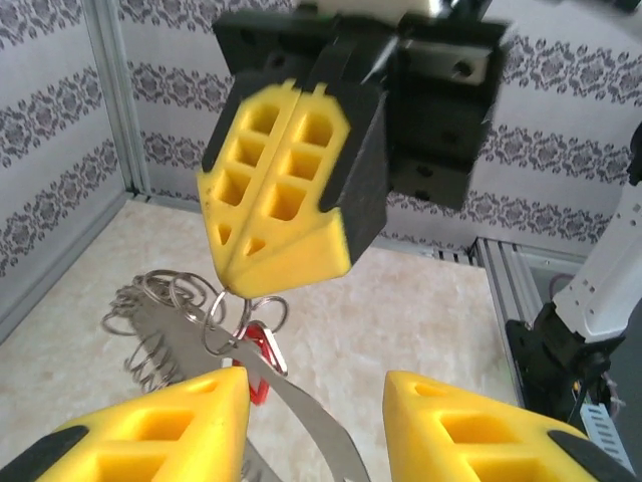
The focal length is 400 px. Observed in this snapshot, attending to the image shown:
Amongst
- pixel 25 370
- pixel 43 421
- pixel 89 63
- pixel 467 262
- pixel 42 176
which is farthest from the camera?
pixel 467 262

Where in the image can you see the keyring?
(270, 348)

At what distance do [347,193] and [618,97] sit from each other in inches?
28.05

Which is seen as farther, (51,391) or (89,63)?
(89,63)

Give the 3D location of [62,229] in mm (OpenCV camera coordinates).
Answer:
(-431, -25, 670)

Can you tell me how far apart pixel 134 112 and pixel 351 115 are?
2.504 ft

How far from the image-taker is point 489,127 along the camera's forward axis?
0.433 feet

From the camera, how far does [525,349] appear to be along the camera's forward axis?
592mm

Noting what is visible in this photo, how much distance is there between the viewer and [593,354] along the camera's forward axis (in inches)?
18.65

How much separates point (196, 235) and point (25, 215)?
0.848 feet

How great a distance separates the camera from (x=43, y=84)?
22.49 inches

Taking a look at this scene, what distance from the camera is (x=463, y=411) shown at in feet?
0.236

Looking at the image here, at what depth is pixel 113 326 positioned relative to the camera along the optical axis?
1.841 ft

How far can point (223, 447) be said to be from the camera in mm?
73

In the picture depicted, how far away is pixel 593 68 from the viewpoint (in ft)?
1.924

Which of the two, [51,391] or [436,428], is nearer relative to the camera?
[436,428]

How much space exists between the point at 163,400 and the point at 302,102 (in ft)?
0.291

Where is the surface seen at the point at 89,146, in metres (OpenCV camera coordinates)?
(-0.400, -0.175, 0.698)
